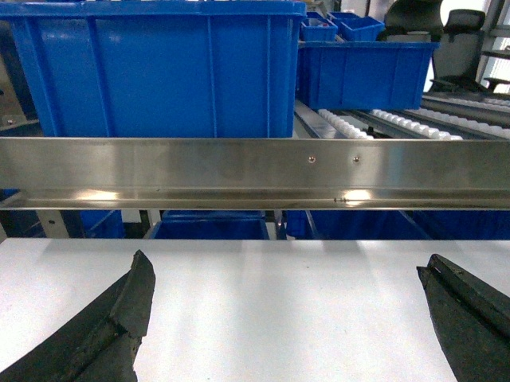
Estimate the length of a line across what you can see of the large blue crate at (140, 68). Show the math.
Physical size ≈ 32.6 cm
Edges: (23, 68), (296, 68)
Size in the image = 296 - 23 = 273 px
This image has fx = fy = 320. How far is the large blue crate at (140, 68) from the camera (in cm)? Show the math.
Distance = focal length · physical size / size in the image = 320 · 32.6 / 273 = 38.2 cm
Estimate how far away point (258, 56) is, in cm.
36.9
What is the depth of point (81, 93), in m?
0.388
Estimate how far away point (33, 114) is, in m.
0.514
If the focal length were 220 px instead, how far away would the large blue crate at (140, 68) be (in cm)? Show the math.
Distance = focal length · physical size / size in the image = 220 · 32.6 / 273 = 26.3 cm
